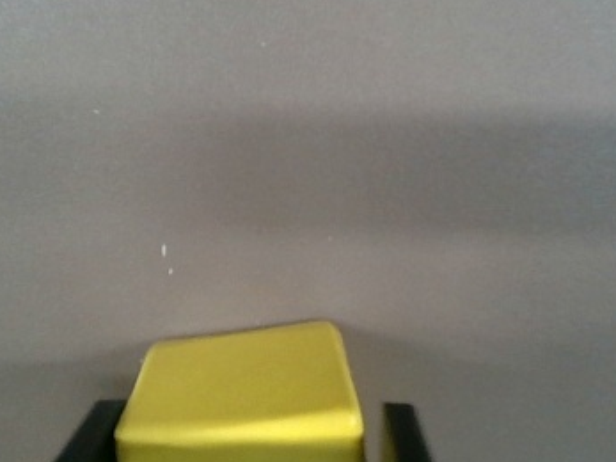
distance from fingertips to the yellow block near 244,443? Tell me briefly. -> That's about 2.7 centimeters.
